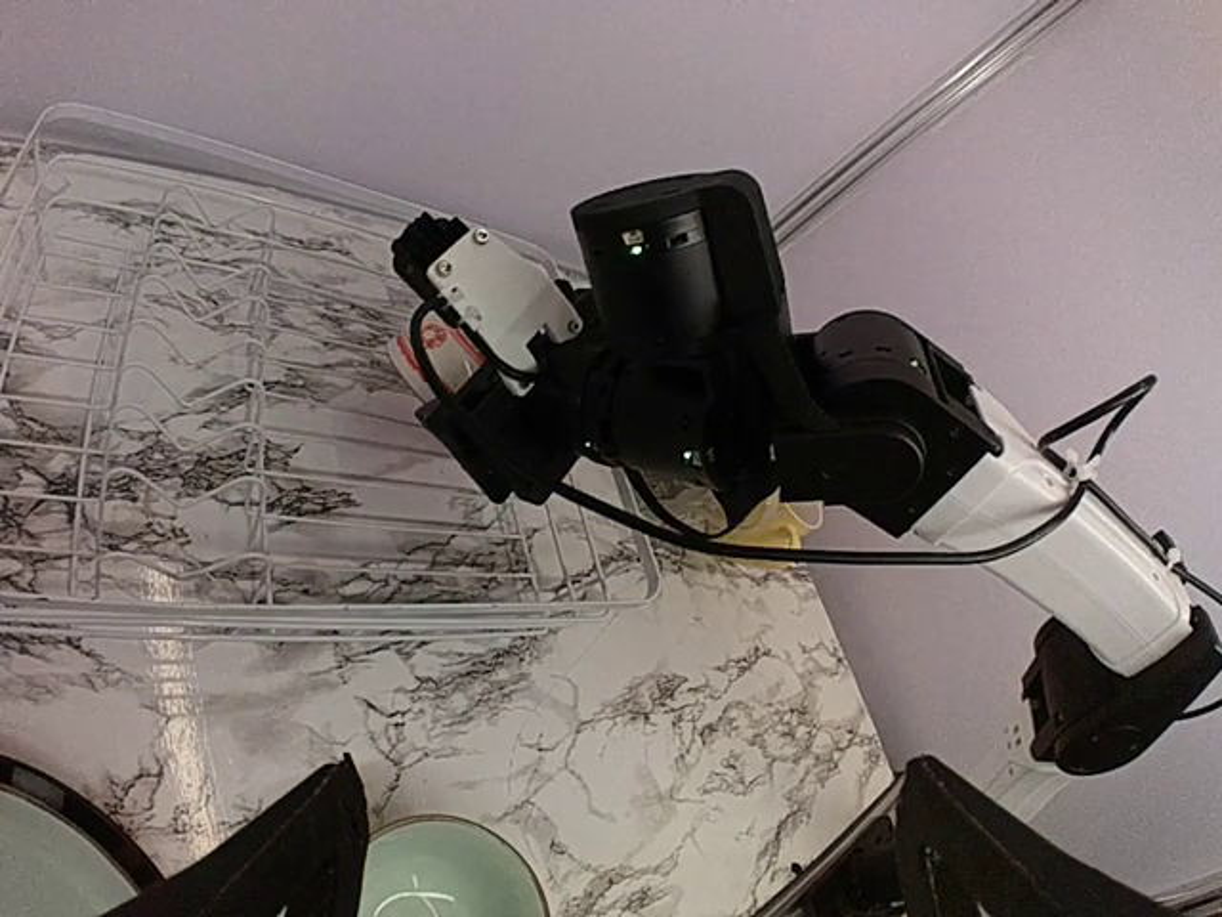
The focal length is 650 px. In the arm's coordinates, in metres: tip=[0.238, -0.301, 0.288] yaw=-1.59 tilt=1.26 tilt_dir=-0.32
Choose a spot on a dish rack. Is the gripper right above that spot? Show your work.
Dish rack: pixel (222, 469)
Spot straight below the gripper: (262, 851)
Error right in the picture ≈ -0.085 m
Error up in the picture ≈ 0.210 m
Picture right, in the arm's axes = (cos(yaw), sin(yaw)) = (cos(-1.59), sin(-1.59)) = (-0.019, -1.000)
Picture up, in the arm's axes = (-sin(yaw), cos(yaw)) = (1.000, -0.019)
Move = error right · picture right + error up · picture up = -0.085 · (-0.019, -1.000) + 0.210 · (1.000, -0.019) = (0.212, 0.081) m
New position = tip + move = (0.238, -0.301) + (0.212, 0.081) = (0.450, -0.220) m
Distance to move = √(0.212² + 0.081²) = 0.227 m
Lined up (within 0.02 m)? 0.227 ≥ 0.02, so no
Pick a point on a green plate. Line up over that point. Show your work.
Green plate: pixel (434, 864)
Spot straight below the gripper: (262, 851)
Error right in the picture ≈ 0.077 m
Error up in the picture ≈ 0.009 m, after correcting for the viewing angle (in raw pixels, the point is below the landing spot)
Picture right, in the arm's axes = (cos(yaw), sin(yaw)) = (cos(-1.59), sin(-1.59)) = (-0.019, -1.000)
Picture up, in the arm's axes = (-sin(yaw), cos(yaw)) = (1.000, -0.019)
Move = error right · picture right + error up · picture up = 0.077 · (-0.019, -1.000) + 0.009 · (1.000, -0.019) = (0.008, -0.077) m
New position = tip + move = (0.238, -0.301) + (0.008, -0.077) = (0.246, -0.378) m
Distance to move = √(0.008² + (-0.077)²) = 0.077 m
Already lined up (within 0.02 m)? 0.077 ≥ 0.02, so no
